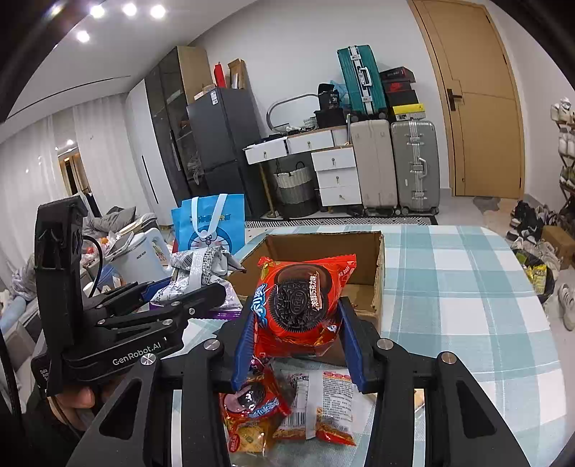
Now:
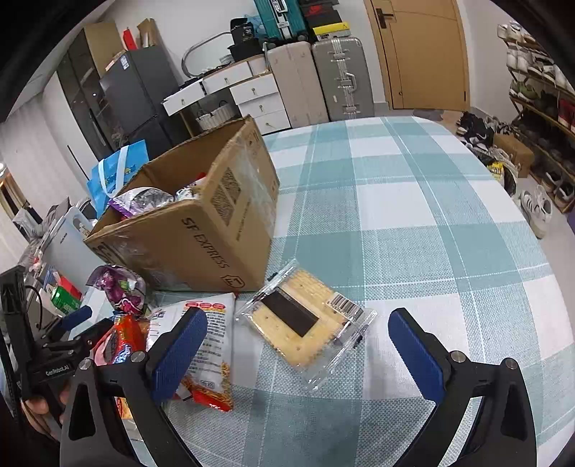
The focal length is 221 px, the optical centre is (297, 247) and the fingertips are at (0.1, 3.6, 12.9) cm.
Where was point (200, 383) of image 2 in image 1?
[338, 428]
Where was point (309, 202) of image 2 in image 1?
[405, 306]
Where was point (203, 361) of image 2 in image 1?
[342, 413]
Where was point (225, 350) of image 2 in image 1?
[352, 407]
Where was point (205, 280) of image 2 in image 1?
[335, 357]
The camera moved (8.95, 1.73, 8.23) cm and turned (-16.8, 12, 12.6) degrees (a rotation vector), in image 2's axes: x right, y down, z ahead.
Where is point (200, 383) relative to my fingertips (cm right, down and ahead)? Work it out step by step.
Match in image 1: (338, 428)
Lens distortion: too large to triangulate
Estimated depth ≈ 11.0 cm
Right of the camera ≈ -6.1 cm
Down from the camera ≈ 8.6 cm
From the fingertips = (right, down, depth) - fingertips = (-6.1, 8.6, 11.0) - (0.1, 3.6, 12.9) = (-6.2, 5.0, -1.9) cm
Would closing now pinch that exact spot? no
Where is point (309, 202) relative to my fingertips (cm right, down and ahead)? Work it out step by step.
Match in image 1: (405, 306)
Lens distortion: too large to triangulate
Estimated depth ≈ 25.1 cm
Right of the camera = (x - centre x) × depth / focal length = (309 - 297) × 25.1 / 221 = 1.4 cm
Down from the camera = (y - centre y) × depth / focal length = (202 - 247) × 25.1 / 221 = -5.1 cm
From the fingertips = (right, down, depth) - fingertips = (1.4, -5.1, 25.1) - (0.1, 3.6, 12.9) = (1.3, -8.7, 12.2) cm
Would closing now pinch that exact spot? no
